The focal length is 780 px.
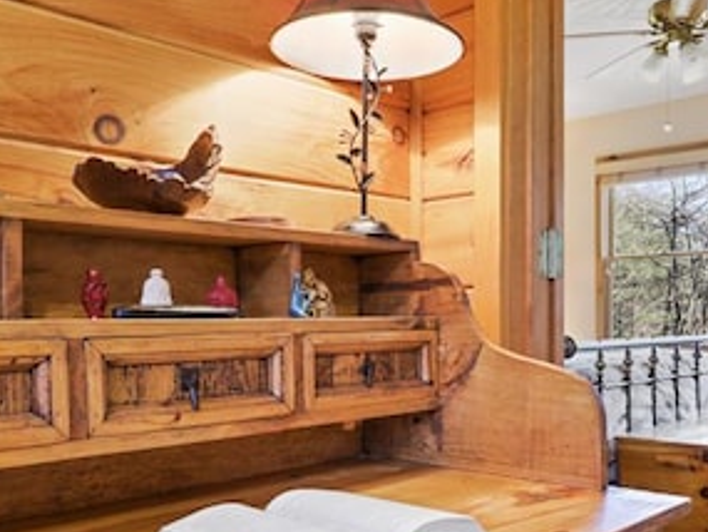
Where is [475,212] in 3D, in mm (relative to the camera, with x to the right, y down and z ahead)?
(238, -101, 1510)

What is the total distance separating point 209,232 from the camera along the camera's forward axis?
112 cm

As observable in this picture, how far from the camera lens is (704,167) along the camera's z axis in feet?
18.0

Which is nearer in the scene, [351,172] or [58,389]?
[58,389]

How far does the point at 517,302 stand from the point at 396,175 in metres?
0.37

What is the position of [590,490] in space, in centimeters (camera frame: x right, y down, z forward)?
(35, 34, 113)

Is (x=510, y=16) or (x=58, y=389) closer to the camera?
(x=58, y=389)

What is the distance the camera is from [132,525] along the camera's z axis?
1021mm

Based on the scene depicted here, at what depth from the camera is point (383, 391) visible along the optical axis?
1.26 m

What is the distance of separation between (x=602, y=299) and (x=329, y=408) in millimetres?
5255

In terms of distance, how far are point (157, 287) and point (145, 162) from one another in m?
0.27

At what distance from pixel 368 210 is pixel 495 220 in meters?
0.25

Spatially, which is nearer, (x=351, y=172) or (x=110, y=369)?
(x=110, y=369)

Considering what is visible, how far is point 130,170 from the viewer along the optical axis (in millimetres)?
1077

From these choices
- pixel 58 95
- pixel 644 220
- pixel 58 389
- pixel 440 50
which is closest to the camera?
pixel 58 389

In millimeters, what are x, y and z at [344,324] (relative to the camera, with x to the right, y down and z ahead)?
(-14, 93, 1217)

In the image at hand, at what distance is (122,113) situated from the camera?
1.23 meters

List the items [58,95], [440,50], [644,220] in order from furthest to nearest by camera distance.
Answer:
[644,220] > [440,50] > [58,95]

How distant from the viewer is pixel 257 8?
55.7 inches

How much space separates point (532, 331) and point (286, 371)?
562 mm

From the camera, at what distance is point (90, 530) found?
3.28 feet

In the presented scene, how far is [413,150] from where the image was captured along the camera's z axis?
1636mm

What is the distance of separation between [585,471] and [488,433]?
184 mm
